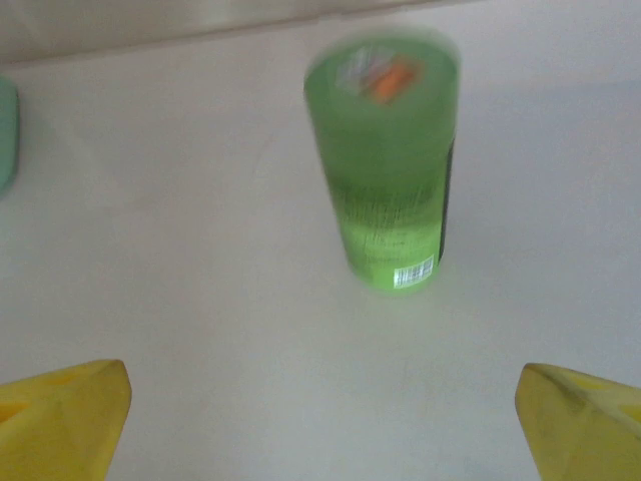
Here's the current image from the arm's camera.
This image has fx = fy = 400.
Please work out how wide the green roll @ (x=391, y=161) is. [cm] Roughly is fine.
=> 5 cm.
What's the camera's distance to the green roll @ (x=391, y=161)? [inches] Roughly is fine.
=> 5 in.
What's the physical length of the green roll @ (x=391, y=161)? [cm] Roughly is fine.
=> 11 cm.
